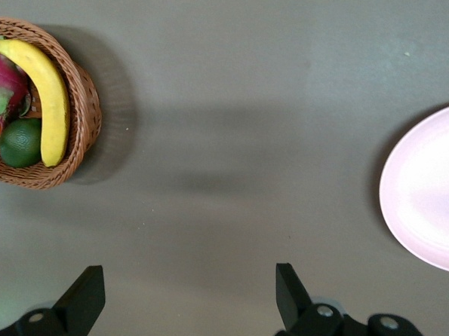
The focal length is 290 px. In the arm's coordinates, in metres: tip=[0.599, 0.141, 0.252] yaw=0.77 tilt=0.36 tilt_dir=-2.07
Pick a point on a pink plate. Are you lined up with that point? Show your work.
Pink plate: at (414, 181)
Spot straight below the gripper: (261, 168)
Offset right in the image ≈ 0.177 m
Offset up in the image ≈ 0.000 m
Image right, in the arm's axes = (cos(yaw), sin(yaw)) = (cos(0.77), sin(0.77)) = (0.718, 0.696)
Image up, in the arm's axes = (-sin(yaw), cos(yaw)) = (-0.696, 0.718)
Move = offset right × image right + offset up × image up = 0.177 × (0.718, 0.696) + 0.000 × (-0.696, 0.718) = (0.127, 0.123) m
Target = tip + move = (0.599, 0.141) + (0.127, 0.123) = (0.726, 0.264) m
Length of the move = √(0.127² + 0.123²) = 0.177 m
Lined up (within 0.02 m)? 0.177 ≥ 0.02, so no
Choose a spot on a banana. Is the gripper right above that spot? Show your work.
Banana: at (22, 53)
Spot straight below the gripper: (261, 168)
Offset right in the image ≈ -0.311 m
Offset up in the image ≈ 0.159 m
Image right, in the arm's axes = (cos(yaw), sin(yaw)) = (cos(0.77), sin(0.77)) = (0.718, 0.696)
Image up, in the arm's axes = (-sin(yaw), cos(yaw)) = (-0.696, 0.718)
Move = offset right × image right + offset up × image up = -0.311 × (0.718, 0.696) + 0.159 × (-0.696, 0.718) = (-0.334, -0.102) m
Target = tip + move = (0.599, 0.141) + (-0.334, -0.102) = (0.265, 0.039) m
Length of the move = √((-0.334)² + (-0.102)²) = 0.349 m
Lined up (within 0.02 m)? 0.349 ≥ 0.02, so no
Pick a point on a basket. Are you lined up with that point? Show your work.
Basket: at (85, 114)
Spot straight below the gripper: (261, 168)
Offset right in the image ≈ -0.224 m
Offset up in the image ≈ 0.076 m
Image right, in the arm's axes = (cos(yaw), sin(yaw)) = (cos(0.77), sin(0.77)) = (0.718, 0.696)
Image up, in the arm's axes = (-sin(yaw), cos(yaw)) = (-0.696, 0.718)
Move = offset right × image right + offset up × image up = -0.224 × (0.718, 0.696) + 0.076 × (-0.696, 0.718) = (-0.214, -0.101) m
Target = tip + move = (0.599, 0.141) + (-0.214, -0.101) = (0.385, 0.040) m
Length of the move = √((-0.214)² + (-0.101)²) = 0.237 m
Lined up (within 0.02 m)? 0.237 ≥ 0.02, so no
